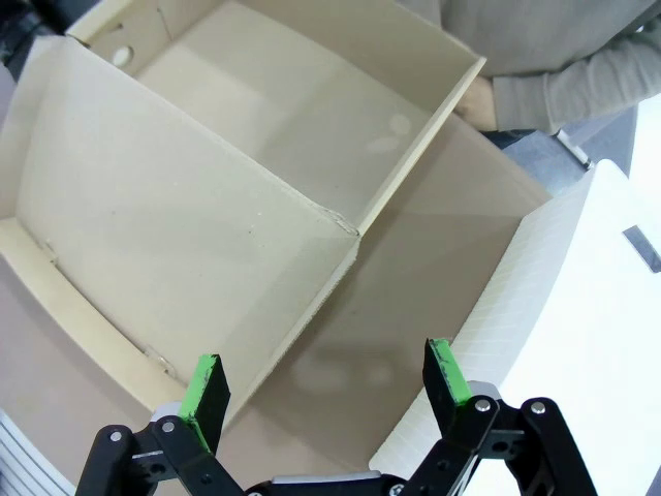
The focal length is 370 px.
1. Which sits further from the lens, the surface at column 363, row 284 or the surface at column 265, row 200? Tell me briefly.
That would be the surface at column 363, row 284.
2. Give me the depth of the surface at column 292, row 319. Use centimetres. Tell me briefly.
It's 25 centimetres away.
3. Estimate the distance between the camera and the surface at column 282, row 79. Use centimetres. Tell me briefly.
Approximately 38 centimetres.
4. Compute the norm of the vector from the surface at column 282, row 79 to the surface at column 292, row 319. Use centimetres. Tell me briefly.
About 27 centimetres apart.
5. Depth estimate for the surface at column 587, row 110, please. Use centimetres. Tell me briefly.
Close to 37 centimetres.
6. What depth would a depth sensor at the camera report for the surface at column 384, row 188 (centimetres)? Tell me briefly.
I'd say 25 centimetres.
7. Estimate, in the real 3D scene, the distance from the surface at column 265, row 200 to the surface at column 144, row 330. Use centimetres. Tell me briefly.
About 18 centimetres, straight-line.
